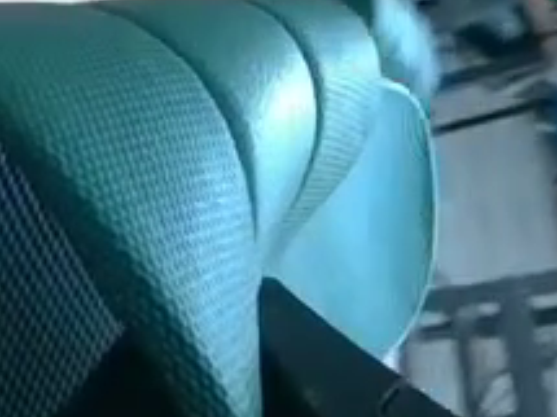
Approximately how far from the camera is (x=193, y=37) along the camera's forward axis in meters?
0.102

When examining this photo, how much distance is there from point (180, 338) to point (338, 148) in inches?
3.01

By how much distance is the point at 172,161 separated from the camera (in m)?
0.081

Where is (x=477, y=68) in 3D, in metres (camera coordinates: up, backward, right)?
(0.630, -3.905, 0.874)

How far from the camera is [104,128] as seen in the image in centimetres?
7.8

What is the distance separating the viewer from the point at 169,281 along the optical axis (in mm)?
73

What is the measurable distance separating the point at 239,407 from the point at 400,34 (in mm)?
527

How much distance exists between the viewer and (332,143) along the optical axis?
0.457ft

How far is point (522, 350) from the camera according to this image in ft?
10.763

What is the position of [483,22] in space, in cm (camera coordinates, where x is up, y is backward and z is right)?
(78.1, -363.4, 83.8)

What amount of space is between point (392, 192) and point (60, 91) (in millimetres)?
146

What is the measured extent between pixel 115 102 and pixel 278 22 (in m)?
0.055

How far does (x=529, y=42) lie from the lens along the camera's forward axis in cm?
381.8

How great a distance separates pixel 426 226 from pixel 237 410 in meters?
0.163

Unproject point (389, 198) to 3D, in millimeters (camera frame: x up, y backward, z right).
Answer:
(3, -215, 27)

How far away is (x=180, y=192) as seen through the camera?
8.0 centimetres

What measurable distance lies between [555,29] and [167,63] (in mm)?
3876

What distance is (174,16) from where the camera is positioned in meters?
0.106
